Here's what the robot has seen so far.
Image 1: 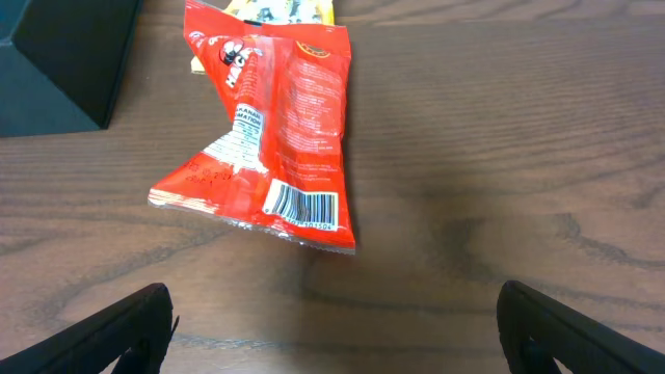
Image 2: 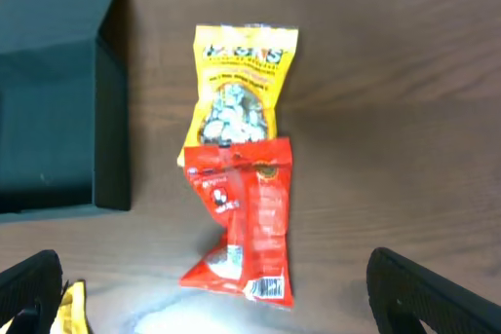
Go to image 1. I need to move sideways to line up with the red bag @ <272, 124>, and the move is 3 centimeters to the left.
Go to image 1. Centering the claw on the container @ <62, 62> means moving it 17 centimeters to the left and 5 centimeters up.
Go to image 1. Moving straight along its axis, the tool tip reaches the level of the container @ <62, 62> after 15 centimeters.
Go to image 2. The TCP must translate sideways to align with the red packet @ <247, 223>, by 3 centimeters to the right.
